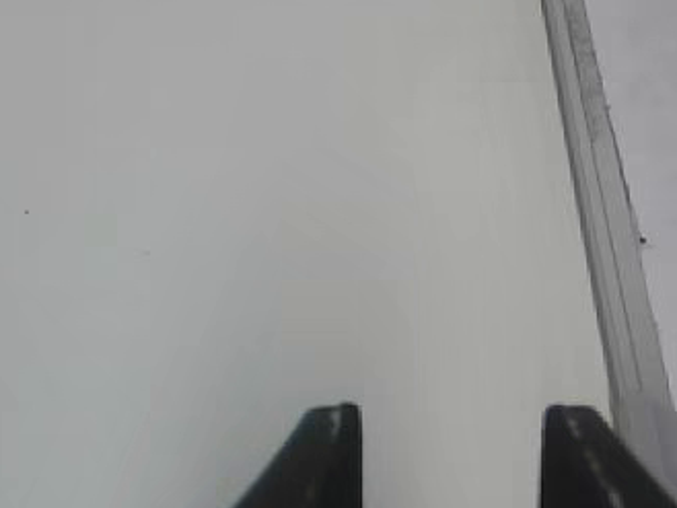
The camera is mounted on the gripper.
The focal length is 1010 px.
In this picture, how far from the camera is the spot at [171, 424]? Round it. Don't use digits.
sixteen inches
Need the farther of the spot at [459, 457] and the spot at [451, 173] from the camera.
the spot at [451, 173]
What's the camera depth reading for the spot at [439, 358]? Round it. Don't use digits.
sixteen inches
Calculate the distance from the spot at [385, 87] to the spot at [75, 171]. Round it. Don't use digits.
six inches
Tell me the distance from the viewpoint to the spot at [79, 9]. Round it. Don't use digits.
twenty-two inches
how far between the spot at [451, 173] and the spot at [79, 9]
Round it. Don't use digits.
nine inches
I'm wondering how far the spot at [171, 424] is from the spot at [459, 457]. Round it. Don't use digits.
four inches
